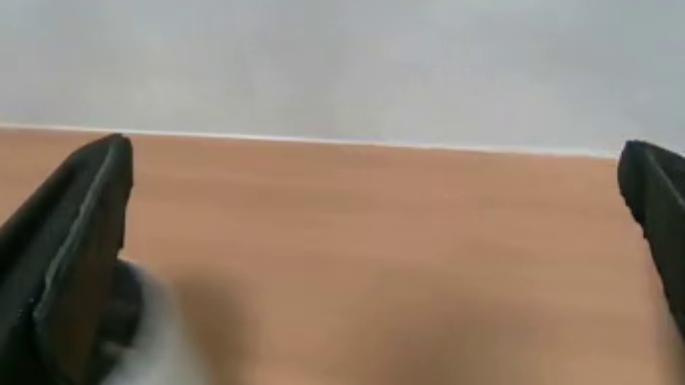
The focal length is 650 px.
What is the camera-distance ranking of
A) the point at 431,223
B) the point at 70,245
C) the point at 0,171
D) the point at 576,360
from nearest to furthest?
the point at 70,245
the point at 576,360
the point at 431,223
the point at 0,171

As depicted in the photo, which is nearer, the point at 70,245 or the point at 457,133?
the point at 70,245

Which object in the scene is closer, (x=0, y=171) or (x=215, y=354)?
(x=215, y=354)

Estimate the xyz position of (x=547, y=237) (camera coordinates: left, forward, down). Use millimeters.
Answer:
(-207, 659, 45)

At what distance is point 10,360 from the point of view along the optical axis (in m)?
0.082

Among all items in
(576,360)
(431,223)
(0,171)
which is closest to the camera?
(576,360)

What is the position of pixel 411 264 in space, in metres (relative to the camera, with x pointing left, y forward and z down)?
(-0.069, 0.655, 0.073)

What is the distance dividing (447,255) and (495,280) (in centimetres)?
5.9

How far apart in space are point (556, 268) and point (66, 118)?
0.741 meters

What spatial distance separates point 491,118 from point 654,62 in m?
0.183

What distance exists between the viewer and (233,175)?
827mm

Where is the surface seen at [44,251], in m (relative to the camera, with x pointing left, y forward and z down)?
(0.046, 0.099, 0.009)

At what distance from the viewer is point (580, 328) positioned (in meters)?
0.565

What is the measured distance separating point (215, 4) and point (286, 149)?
8.15 inches

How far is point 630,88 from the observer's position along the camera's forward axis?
0.692 meters

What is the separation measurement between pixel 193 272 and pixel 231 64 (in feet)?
0.919

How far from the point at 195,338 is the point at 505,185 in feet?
1.228

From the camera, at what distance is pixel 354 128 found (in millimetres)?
826

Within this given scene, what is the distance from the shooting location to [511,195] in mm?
717

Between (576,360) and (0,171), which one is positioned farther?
(0,171)

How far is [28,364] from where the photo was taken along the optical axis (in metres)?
0.087

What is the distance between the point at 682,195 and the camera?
0.367 feet

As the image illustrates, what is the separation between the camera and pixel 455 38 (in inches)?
28.03
